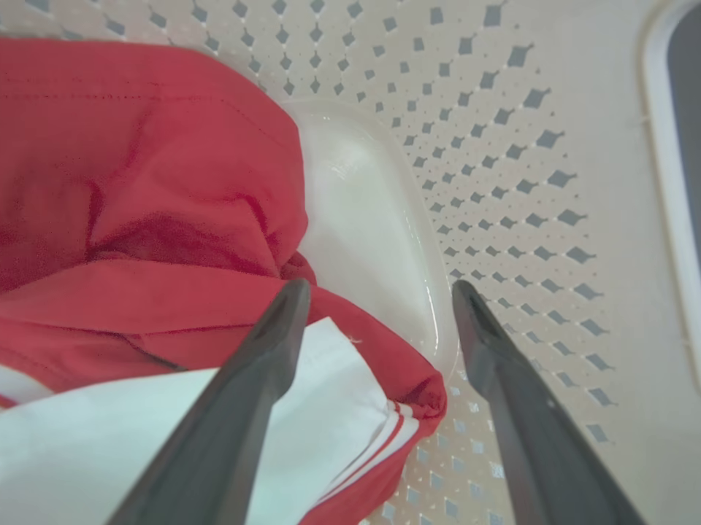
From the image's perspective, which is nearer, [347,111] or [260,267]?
[260,267]

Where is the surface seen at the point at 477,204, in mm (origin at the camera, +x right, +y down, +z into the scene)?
(55, -25, 151)

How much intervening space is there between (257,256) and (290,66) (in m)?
0.087

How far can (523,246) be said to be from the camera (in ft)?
0.439

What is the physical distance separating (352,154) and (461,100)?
77 millimetres

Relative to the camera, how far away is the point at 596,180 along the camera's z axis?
0.337 feet

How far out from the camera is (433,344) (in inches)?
7.98

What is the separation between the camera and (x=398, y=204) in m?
0.200

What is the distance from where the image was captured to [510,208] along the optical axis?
0.135m

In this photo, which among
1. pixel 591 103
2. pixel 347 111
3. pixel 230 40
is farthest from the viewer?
pixel 347 111

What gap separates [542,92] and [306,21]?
3.62 inches

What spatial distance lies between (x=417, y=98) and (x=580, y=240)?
0.291 ft

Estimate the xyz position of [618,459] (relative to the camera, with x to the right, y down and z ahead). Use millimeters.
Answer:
(92, 68, 110)

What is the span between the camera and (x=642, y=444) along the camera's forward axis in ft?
0.342

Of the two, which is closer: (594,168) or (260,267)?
(594,168)

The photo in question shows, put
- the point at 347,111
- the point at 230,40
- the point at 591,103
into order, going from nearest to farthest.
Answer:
the point at 591,103, the point at 230,40, the point at 347,111

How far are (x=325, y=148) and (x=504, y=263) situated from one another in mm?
115

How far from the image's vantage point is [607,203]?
4.02 inches

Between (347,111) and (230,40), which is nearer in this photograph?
(230,40)

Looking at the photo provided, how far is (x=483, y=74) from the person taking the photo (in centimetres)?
12.0

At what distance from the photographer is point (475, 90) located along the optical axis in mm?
127

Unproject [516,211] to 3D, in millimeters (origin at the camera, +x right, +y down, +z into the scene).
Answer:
(64, -20, 133)
